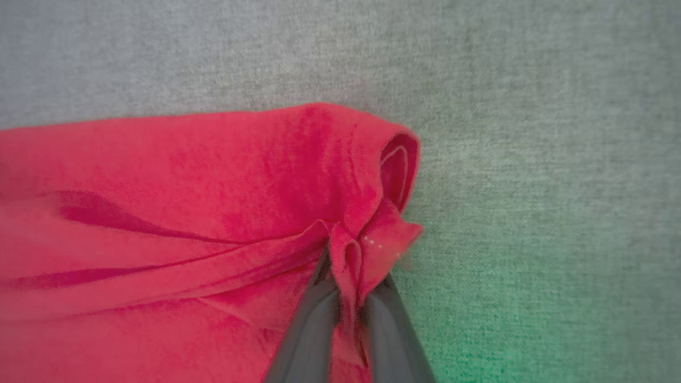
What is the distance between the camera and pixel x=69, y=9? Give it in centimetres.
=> About 13.2 cm from the camera.
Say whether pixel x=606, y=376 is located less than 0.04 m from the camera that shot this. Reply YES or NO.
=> NO
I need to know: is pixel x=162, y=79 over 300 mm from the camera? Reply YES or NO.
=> NO
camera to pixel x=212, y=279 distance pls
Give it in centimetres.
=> Roughly 9.9 cm.
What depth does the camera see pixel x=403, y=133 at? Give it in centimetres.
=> Its depth is about 8.6 cm.
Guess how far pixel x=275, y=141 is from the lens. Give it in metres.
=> Approximately 0.097 m.
